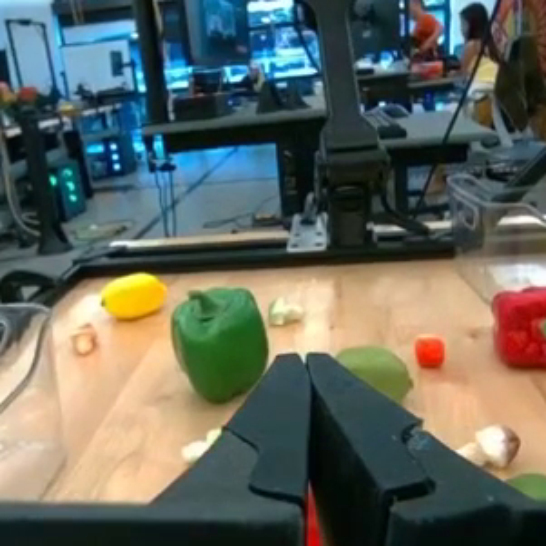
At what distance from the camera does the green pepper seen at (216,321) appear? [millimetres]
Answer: 443
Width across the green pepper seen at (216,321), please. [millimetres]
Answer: 73
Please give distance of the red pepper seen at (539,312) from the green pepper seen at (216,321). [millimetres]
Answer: 250
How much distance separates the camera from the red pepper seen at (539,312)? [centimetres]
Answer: 45.4
